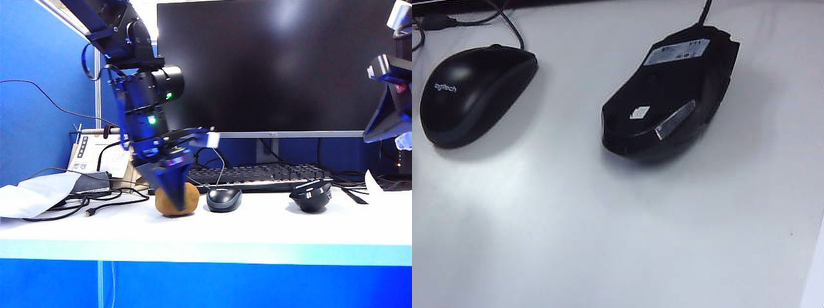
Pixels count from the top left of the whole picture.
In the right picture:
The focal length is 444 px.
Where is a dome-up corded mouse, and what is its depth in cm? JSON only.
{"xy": [476, 92], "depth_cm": 31.4}
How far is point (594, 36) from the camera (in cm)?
38.7
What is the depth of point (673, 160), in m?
0.288
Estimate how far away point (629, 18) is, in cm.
39.6
